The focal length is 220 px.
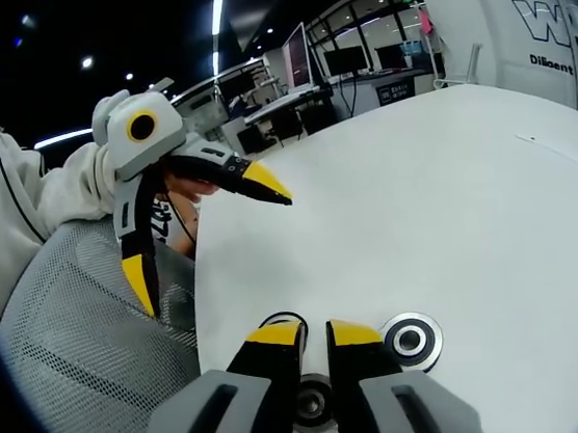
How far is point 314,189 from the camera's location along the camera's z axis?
325 mm

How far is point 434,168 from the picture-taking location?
0.25m

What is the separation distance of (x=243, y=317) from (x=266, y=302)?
0.087 feet

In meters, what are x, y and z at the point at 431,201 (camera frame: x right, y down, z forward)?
(0.154, -0.016, 0.202)

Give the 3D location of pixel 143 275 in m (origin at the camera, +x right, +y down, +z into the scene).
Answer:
(-0.108, 0.043, 0.132)

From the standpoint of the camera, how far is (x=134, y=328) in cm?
17.8

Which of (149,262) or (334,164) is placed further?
(334,164)

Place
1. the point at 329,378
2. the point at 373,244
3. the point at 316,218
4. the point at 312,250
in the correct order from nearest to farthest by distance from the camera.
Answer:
the point at 329,378 < the point at 373,244 < the point at 312,250 < the point at 316,218

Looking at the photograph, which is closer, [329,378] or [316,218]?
[329,378]

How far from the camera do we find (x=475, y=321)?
0.312ft

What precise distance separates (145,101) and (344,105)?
2.39 m

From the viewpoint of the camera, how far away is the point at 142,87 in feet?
11.55

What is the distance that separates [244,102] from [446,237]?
4165 mm

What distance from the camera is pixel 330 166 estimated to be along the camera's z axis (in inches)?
14.49

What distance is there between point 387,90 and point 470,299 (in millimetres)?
2196

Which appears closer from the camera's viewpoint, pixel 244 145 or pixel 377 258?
pixel 377 258

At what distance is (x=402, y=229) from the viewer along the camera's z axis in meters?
0.19

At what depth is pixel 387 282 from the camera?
0.16 m

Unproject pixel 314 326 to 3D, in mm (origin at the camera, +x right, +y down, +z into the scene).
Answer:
(18, 85, 154)

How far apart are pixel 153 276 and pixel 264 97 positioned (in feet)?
16.10

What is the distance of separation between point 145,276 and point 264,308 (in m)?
0.11

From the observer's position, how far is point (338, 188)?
30.0 cm

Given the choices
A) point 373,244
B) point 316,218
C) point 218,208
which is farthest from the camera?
point 218,208
